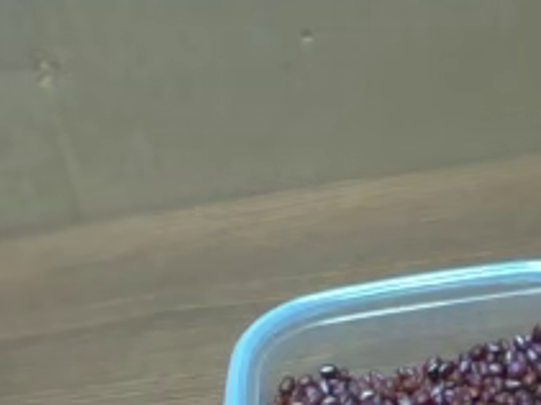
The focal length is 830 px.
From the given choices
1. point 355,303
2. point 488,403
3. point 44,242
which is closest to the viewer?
point 488,403

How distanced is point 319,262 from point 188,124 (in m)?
0.16

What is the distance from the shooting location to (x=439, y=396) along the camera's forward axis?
31.5 centimetres

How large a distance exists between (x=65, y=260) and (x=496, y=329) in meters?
0.34

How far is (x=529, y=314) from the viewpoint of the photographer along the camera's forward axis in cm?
34.2

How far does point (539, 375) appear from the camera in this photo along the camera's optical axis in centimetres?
31.8

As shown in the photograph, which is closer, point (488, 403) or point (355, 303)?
point (488, 403)

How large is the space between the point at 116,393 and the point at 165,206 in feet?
0.76

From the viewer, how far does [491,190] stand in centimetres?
57.2

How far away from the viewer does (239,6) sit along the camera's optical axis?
58.5cm

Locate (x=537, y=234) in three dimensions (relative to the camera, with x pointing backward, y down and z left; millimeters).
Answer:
(-509, 20, -166)

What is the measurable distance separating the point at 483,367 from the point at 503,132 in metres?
0.32

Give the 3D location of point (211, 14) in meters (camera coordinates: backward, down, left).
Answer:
(-0.587, -0.131, 0.040)

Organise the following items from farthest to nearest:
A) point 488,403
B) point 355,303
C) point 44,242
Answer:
point 44,242, point 355,303, point 488,403

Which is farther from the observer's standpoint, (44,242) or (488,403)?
(44,242)

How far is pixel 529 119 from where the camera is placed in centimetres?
61.5

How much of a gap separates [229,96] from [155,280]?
153 mm

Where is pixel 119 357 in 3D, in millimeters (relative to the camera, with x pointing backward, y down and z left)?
(-466, 86, 83)

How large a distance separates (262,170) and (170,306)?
162 mm

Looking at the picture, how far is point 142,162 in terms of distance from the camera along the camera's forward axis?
632mm

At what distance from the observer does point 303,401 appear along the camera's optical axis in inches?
12.96

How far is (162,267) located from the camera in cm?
55.3
